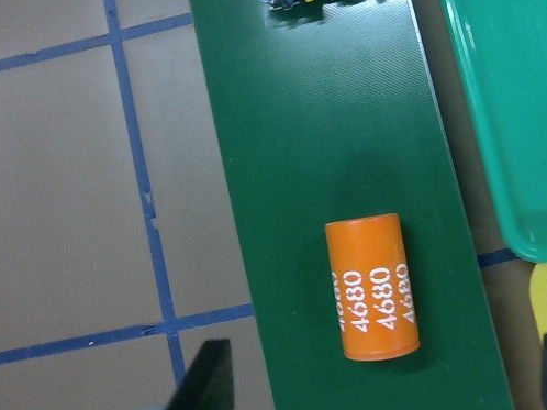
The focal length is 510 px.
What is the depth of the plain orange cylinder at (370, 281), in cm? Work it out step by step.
True span ≈ 8.2 cm
Edge pixels: (360, 218), (383, 358)
Apparent span = √((383 - 360)² + (358 - 218)²) = 142 px
Depth = focal length × true span / apparent span = 510 × 8.2 / 142 = 29.5 cm
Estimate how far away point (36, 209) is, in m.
0.427
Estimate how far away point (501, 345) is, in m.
0.390
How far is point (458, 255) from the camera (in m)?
0.331
